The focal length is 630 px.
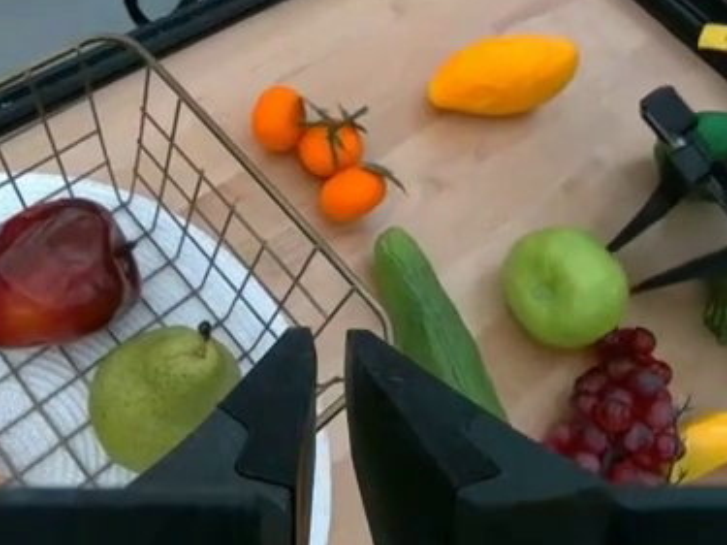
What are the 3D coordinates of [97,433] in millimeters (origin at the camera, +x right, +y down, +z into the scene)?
(-132, 80, 299)

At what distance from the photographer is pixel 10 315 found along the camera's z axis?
293mm

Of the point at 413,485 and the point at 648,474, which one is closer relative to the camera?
the point at 413,485

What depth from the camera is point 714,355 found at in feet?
1.59

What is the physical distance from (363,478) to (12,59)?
1583 millimetres

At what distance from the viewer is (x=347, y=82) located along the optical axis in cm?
49.0

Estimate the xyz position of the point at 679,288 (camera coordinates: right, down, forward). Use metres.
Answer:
(0.230, 0.011, 0.501)

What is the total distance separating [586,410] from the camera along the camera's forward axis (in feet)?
1.32

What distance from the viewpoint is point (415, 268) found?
1.325 feet

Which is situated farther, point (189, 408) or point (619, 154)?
point (619, 154)

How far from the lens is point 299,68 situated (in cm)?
48.1

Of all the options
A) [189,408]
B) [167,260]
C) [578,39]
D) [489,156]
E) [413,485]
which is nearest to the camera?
[413,485]

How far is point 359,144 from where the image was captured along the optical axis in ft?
1.42

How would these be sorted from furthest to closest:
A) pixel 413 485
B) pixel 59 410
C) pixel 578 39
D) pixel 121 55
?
pixel 578 39 → pixel 121 55 → pixel 59 410 → pixel 413 485

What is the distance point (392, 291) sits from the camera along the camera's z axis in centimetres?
40.8

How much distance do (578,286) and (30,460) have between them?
0.34m

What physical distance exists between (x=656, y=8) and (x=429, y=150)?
11.95 inches

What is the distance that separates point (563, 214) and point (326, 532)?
0.959ft

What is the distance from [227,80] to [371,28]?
0.449 ft

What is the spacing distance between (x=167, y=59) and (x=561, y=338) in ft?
1.11

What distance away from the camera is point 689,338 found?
48.5cm

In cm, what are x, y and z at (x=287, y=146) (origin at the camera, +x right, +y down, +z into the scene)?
(-5.3, -8.7, 43.0)

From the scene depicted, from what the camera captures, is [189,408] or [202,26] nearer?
[189,408]
